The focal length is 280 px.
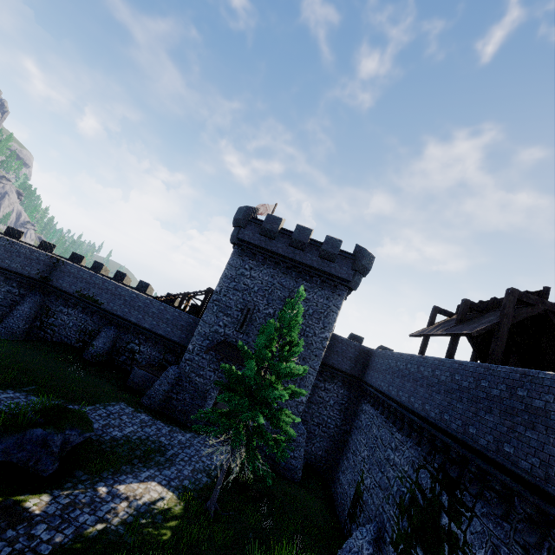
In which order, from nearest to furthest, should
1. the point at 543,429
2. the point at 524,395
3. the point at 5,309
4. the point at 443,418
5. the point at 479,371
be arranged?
the point at 543,429, the point at 524,395, the point at 479,371, the point at 443,418, the point at 5,309

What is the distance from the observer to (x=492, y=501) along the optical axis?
7.64 m

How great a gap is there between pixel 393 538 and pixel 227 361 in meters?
13.7

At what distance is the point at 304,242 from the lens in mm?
21734

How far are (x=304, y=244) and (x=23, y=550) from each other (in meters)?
19.7

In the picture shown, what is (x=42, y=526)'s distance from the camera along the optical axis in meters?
8.60

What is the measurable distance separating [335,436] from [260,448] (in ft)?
21.1

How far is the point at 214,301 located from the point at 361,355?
12.8 meters

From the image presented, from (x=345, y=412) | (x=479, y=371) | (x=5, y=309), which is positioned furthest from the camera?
(x=5, y=309)

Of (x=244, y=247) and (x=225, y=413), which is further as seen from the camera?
(x=244, y=247)

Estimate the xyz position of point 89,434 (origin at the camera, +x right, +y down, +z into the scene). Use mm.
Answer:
(-8325, 6979, 12305)

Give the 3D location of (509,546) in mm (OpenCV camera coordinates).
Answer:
(5633, 6538, 6738)

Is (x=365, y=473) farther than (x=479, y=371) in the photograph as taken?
Yes

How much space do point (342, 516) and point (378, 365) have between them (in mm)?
9324

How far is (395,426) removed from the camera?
14805mm

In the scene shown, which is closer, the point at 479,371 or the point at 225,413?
the point at 479,371

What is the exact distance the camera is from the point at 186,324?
2502 cm

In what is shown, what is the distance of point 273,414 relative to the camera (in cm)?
1189

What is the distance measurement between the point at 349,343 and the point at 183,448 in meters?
14.2

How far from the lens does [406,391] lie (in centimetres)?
1396

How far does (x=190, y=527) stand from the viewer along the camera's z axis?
11.0 metres

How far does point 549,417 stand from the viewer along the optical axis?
21.3 ft

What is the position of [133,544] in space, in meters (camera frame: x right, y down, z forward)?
(-4.84, 8.94, 9.30)
